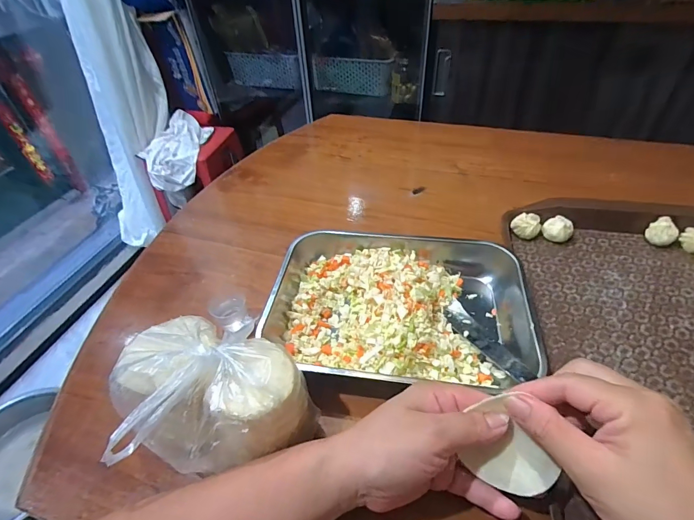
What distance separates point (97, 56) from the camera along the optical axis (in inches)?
54.04

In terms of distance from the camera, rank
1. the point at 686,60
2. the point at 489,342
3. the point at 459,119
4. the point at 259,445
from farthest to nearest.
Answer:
the point at 459,119 > the point at 686,60 > the point at 489,342 > the point at 259,445

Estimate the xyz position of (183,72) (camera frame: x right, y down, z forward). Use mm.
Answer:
(-692, -795, 1565)

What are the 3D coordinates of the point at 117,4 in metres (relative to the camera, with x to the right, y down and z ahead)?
(-0.833, -0.931, 1.343)

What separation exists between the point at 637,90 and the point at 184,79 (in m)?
1.67

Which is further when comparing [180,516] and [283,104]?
[283,104]

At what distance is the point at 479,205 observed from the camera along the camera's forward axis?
1.718ft

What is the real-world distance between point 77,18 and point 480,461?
1781mm

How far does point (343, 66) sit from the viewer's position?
4.847 feet

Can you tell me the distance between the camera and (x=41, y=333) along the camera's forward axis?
139.1 cm

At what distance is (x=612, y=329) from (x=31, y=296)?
1764 millimetres

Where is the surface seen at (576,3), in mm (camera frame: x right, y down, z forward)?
(672, -755, 1084)

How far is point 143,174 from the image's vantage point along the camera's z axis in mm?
1586

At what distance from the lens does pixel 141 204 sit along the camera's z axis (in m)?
1.70

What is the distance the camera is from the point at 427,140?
0.68m

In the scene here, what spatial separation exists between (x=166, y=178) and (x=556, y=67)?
1436mm

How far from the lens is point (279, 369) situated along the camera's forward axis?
267mm

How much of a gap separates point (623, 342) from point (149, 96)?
1.75 meters

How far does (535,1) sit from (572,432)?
1.31 metres

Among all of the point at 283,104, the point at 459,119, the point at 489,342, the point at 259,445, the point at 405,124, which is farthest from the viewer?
the point at 283,104

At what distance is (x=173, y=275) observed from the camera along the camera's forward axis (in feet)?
1.57

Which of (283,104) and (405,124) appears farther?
(283,104)

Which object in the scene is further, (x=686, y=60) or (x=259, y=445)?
(x=686, y=60)
